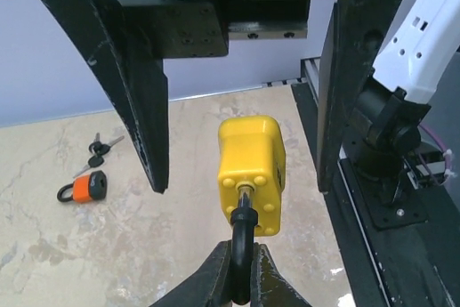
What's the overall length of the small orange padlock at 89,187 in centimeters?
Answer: 7.6cm.
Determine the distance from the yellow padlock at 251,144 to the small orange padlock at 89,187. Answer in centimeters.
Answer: 43.2cm.
